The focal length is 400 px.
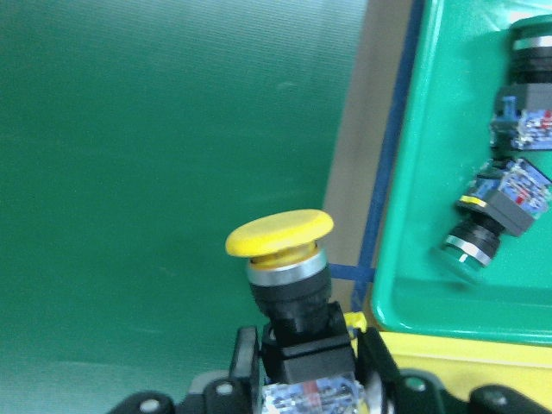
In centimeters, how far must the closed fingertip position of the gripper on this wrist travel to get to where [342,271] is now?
12.0

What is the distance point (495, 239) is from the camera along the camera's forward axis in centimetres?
26.8

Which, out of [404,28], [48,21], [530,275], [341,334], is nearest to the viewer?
[341,334]

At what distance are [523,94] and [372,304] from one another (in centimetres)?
16.4

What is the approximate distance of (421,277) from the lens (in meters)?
0.28

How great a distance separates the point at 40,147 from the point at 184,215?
0.295ft

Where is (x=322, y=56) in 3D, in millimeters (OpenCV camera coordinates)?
(27, -90, 241)

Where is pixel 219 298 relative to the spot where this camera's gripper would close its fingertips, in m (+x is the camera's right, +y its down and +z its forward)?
(-0.049, 0.002, 0.099)

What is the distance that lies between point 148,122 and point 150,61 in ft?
0.11

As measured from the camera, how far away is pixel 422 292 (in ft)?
0.91

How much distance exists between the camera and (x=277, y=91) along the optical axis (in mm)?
240

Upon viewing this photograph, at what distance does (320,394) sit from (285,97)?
168 millimetres

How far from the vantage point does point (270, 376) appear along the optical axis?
139mm

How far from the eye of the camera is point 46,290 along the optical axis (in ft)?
0.80

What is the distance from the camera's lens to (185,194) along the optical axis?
0.24 meters

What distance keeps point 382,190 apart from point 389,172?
0.01 m

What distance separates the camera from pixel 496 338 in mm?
265

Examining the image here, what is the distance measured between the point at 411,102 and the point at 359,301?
0.451ft

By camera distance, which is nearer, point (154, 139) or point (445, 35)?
point (154, 139)

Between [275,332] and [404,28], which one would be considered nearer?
[275,332]

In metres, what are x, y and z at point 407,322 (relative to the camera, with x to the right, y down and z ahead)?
(0.084, 0.074, 0.259)

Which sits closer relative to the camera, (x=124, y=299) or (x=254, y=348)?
(x=254, y=348)

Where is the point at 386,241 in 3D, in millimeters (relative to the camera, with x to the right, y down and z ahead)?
(71, 22, 260)

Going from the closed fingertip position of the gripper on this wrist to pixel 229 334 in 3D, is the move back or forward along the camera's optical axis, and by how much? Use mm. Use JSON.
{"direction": "forward", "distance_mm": 104}

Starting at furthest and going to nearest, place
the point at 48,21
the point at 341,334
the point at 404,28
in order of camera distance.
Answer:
the point at 404,28, the point at 48,21, the point at 341,334

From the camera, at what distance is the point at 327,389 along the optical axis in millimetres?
134

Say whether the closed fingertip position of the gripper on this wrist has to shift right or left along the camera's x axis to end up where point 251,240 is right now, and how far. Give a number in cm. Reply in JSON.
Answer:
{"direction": "left", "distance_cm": 2.1}
